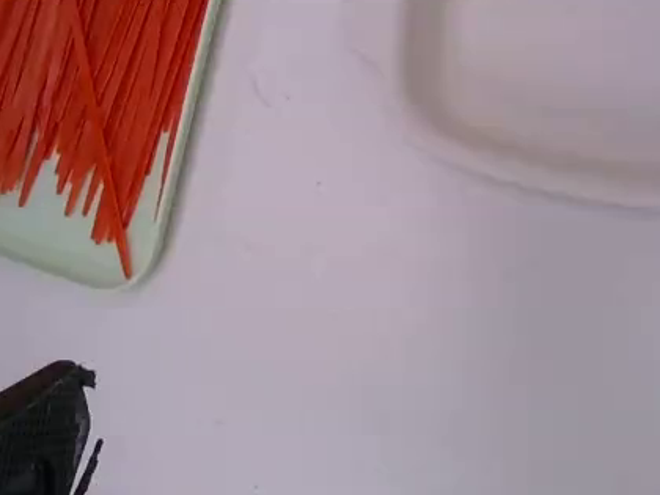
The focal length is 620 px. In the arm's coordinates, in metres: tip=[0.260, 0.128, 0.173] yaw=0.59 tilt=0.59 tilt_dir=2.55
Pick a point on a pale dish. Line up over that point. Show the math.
Pale dish: at (629, 19)
Spot straight below the gripper: (493, 276)
Offset right in the picture ≈ 0.066 m
Offset up in the picture ≈ 0.120 m
Picture right, in the arm's axes = (cos(yaw), sin(yaw)) = (cos(0.59), sin(0.59)) = (0.831, 0.556)
Picture up, in the arm's axes = (-sin(yaw), cos(yaw)) = (-0.556, 0.831)
Move = offset right × picture right + offset up × picture up = 0.066 × (0.831, 0.556) + 0.120 × (-0.556, 0.831) = (-0.012, 0.136) m
New position = tip + move = (0.260, 0.128) + (-0.012, 0.136) = (0.248, 0.264) m
Distance to move = √((-0.012)² + 0.136²) = 0.137 m
Lined up before the move (within 0.02 m)? 0.137 ≥ 0.02, so no
